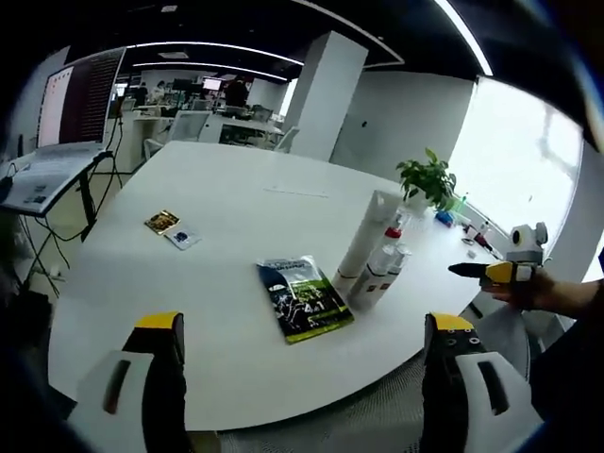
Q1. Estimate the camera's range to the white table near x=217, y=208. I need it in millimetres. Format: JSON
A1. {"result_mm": 452}

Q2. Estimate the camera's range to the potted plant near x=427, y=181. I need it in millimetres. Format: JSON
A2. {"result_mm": 911}

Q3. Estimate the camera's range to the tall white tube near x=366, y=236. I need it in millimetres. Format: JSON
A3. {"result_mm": 287}

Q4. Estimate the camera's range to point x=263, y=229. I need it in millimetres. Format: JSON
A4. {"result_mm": 437}

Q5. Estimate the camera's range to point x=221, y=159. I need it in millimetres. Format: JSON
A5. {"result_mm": 764}

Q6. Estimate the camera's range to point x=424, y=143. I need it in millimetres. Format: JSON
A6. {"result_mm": 2255}

